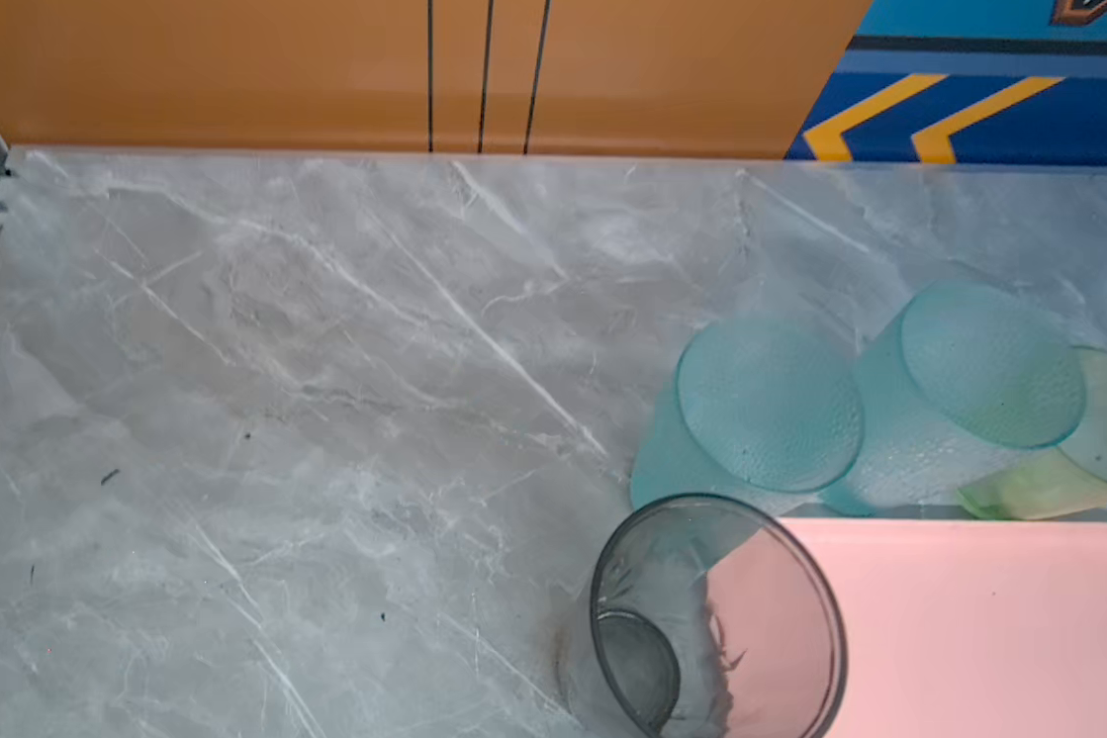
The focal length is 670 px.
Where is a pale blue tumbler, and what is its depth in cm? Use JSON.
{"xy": [971, 386], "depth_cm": 28.4}
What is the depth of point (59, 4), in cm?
41.1
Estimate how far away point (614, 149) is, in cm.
51.1
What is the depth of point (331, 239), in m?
0.45
